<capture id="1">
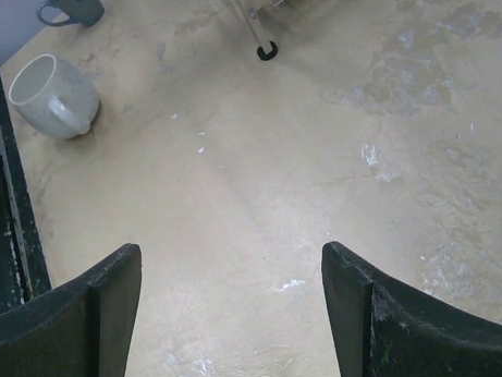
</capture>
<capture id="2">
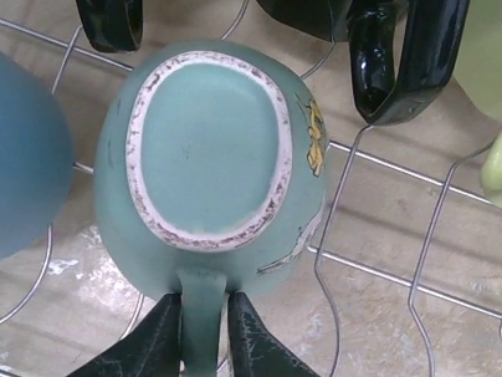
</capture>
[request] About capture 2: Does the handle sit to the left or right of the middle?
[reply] right
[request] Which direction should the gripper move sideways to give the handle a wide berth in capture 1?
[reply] right
